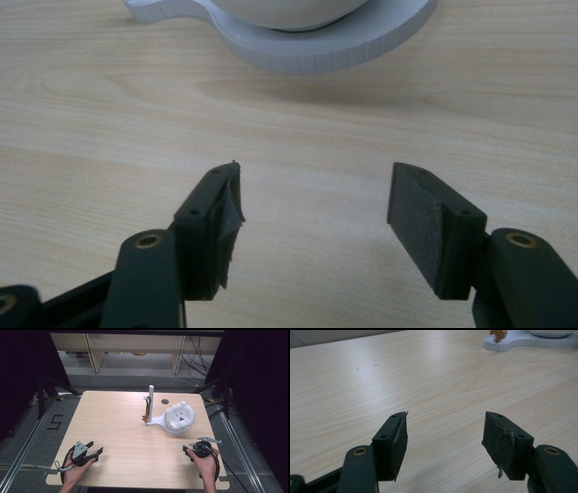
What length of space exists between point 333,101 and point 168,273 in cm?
14.0

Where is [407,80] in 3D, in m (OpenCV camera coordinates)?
(0.068, -0.048, 0.171)

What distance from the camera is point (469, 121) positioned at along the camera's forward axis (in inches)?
5.95

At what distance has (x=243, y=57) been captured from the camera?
202mm

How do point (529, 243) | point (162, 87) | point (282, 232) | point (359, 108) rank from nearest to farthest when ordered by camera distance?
point (529, 243) → point (282, 232) → point (359, 108) → point (162, 87)

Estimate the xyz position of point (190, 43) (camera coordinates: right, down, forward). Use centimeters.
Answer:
(-7.6, -9.3, 22.8)

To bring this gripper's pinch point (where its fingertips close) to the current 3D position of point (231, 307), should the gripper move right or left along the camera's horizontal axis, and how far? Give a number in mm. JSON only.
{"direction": "left", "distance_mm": 35}

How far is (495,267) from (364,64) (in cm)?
14.6

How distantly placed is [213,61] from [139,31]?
0.09m

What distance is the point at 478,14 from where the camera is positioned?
0.18 m

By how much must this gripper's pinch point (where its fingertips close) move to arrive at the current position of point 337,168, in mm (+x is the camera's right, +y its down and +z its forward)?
(17, -4, 42)

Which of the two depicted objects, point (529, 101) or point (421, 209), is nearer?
point (421, 209)

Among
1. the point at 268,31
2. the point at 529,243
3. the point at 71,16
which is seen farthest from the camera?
the point at 71,16

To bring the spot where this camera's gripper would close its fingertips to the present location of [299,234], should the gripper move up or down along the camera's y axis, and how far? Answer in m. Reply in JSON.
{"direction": "down", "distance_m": 0.027}

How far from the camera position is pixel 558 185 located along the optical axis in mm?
129

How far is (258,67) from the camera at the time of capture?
0.20 metres

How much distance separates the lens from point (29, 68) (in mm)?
257

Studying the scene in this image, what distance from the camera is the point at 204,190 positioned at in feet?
0.27

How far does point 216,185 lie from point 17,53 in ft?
1.04

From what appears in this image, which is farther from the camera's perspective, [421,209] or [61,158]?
[61,158]

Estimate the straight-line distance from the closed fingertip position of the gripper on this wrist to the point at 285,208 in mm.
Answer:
42

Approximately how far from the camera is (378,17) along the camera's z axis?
0.18 meters

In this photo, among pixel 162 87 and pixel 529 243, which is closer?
pixel 529 243

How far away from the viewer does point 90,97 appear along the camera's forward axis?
0.730ft

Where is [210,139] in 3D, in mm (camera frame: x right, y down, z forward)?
(-47, -14, 180)

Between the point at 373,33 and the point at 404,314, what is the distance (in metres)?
0.15

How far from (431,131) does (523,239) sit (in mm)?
95
